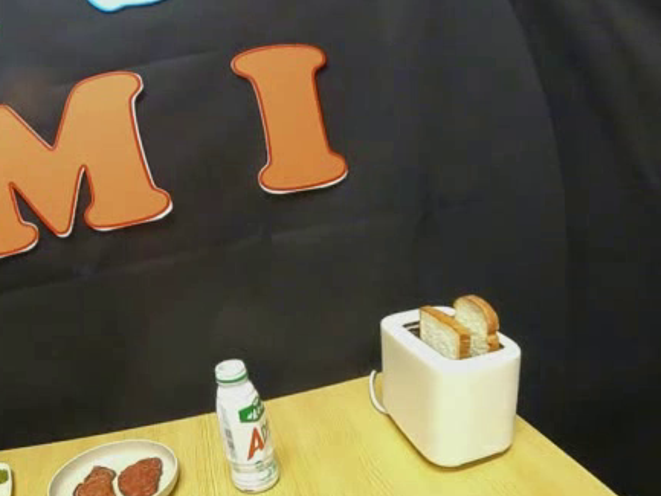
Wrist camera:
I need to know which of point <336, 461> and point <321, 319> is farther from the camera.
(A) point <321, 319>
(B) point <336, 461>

A

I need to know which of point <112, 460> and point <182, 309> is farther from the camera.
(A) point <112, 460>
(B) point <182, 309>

B

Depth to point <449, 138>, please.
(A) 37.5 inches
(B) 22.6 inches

A

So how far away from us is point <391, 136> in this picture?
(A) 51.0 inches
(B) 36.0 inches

B

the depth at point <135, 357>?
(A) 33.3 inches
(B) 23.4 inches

A

